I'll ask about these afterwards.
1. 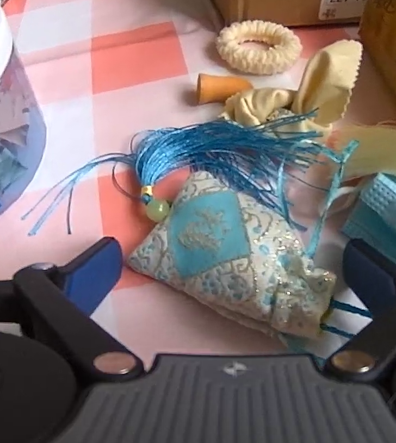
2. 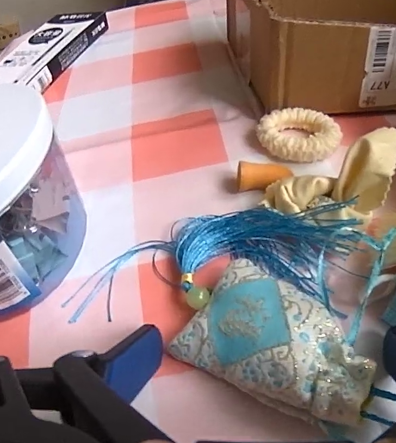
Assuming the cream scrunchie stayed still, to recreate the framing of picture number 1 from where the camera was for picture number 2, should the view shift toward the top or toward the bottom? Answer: toward the bottom
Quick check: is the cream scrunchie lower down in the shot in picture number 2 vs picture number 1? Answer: yes
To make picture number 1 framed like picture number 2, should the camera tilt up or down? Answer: up
